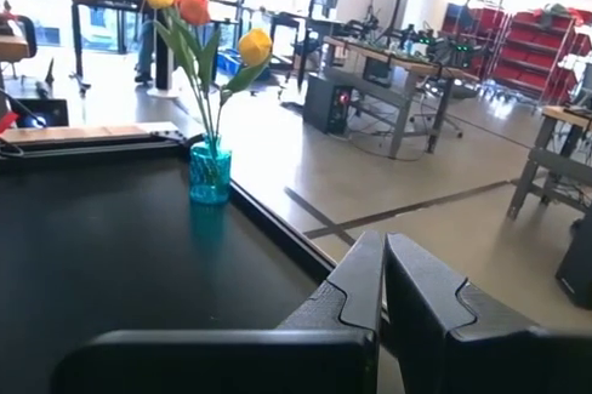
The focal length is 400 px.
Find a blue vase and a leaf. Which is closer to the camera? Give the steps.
Blue vase: pixel (211, 158), depth: about 61.3 cm
Leaf: pixel (211, 49), depth: about 51.7 cm
Compare the depths: 51.7 < 61.3
Answer: leaf
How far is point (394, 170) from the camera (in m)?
3.263
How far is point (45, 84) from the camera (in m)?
2.042
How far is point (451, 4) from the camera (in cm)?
494.5
